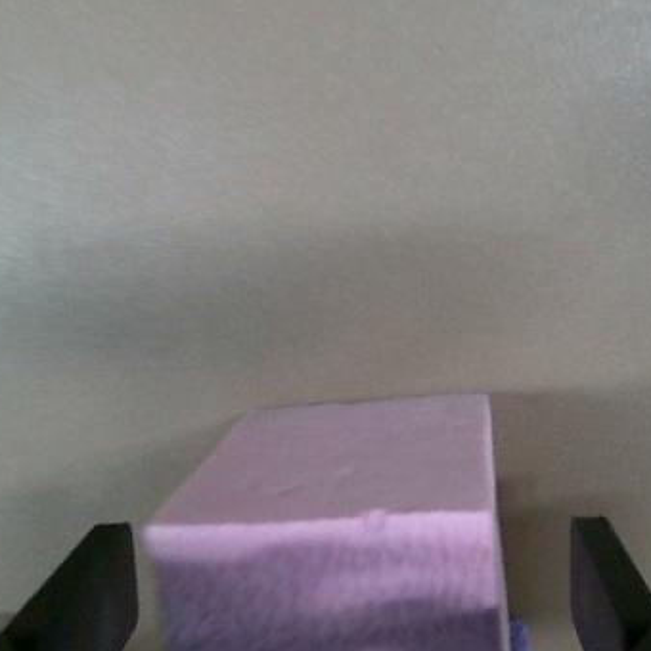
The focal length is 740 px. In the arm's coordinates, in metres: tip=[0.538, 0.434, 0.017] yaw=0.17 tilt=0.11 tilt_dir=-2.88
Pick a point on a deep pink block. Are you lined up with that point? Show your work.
Deep pink block: at (326, 554)
Going straight down, the gripper lands at: (356, 529)
Error right in the image ≈ 0.003 m
Error up in the image ≈ 0.016 m (measured in the arm's xy plane; from this camera angle, the point appears below the landing spot)
Image right, in the arm's axes = (cos(yaw), sin(yaw)) = (cos(0.17), sin(0.17)) = (0.986, 0.169)
Image up, in the arm's axes = (-sin(yaw), cos(yaw)) = (-0.169, 0.986)
Move = error right × image right + error up × image up = 0.003 × (0.986, 0.169) + 0.016 × (-0.169, 0.986) = (0.000, 0.016) m
New position = tip + move = (0.538, 0.434) + (0.000, 0.016) = (0.538, 0.450) m
Distance to move = √(0.000² + 0.016²) = 0.016 m
Lined up (within 0.02 m)? 0.016 < 0.02, so yes
